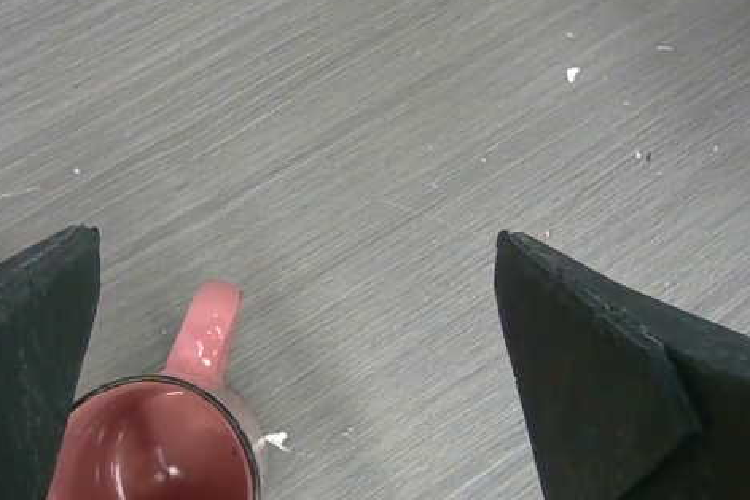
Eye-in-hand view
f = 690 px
To protect a centred gripper from the pink cup near (160, 467), on which side should a bumper pad go, right or left?
[A] left [B] right

[A]

Turned upside down by a half turn, would the image show the pink cup near (160, 467) in its left half?
[A] yes [B] no

[B]

